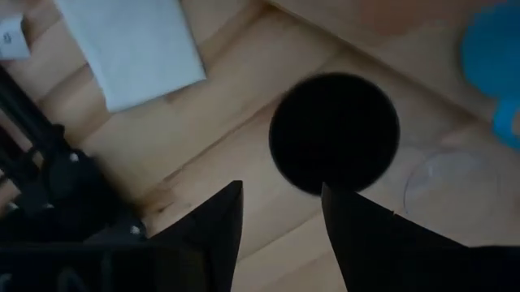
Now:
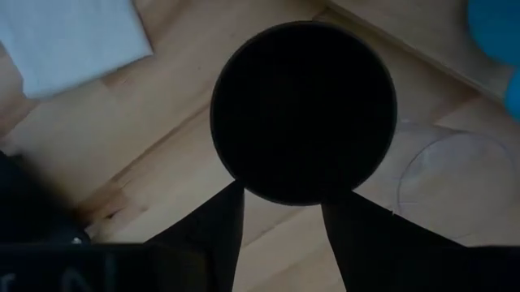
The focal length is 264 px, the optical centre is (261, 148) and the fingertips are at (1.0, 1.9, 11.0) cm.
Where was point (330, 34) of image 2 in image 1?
[352, 81]
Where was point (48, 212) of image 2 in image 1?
[114, 204]
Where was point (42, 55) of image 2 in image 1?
[122, 78]
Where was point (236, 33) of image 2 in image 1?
[277, 63]
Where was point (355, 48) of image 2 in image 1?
[370, 91]
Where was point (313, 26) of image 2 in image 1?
[342, 76]
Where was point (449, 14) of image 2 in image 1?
[448, 56]
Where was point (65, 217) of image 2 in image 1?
[126, 209]
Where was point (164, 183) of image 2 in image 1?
[207, 184]
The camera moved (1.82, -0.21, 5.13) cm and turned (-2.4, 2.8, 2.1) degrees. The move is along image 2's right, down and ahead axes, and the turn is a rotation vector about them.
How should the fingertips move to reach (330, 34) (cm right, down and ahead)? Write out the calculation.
In image 1: (352, 81)
Lens distortion: small
Without the rotation = (352, 81) rotated by (2.4, -2.8, -2.1) degrees = (336, 67)
Parallax in y = 67 - 34 = 33 px
Pixels from centre = 67 - 148 = -81 px
Depth = (focal length * move down - pixels from centre * move ahead) / parallax = (264 * (-0.21) - (-81) * 5.13) / 33 = (-55.44 - (-415.53)) / 33 = 360.09 / 33 = 10.9 cm
Right of the camera = (x - centre x) * depth / focal length = (330 - 261) * 10.9 / 264 = 2.8 cm
Down from the camera = (y - centre y) * depth / focal length = (34 - 148) * 10.9 / 264 = -4.7 cm
From the fingertips = (right, down, depth) - fingertips = (2.8, -4.7, 10.9) - (1.0, 1.9, 11.0) = (1.8, -6.6, -0.1) cm
Between the fingers? no
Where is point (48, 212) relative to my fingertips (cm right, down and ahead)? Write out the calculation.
In image 1: (114, 204)
Lens distortion: small
Without the rotation = (114, 204) rotated by (2.4, -2.8, -2.1) degrees = (100, 200)
Parallax in x = 100 - 48 = 52 px
Pixels from centre = 100 - 261 = -161 px
Depth = (focal length * move right - pixels from centre * move ahead) / parallax = (264 * 1.82 - (-161) * 5.13) / 52 = (480.48 - (-825.93)) / 52 = 1306.41 / 52 = 25.1 cm
Right of the camera ~ -20.6 cm
Down from the camera ~ 6.2 cm
From the fingertips = (right, down, depth) - fingertips = (-20.6, 6.2, 25.1) - (1.0, 1.9, 11.0) = (-21.6, 4.3, 14.1) cm
Between the fingers? no
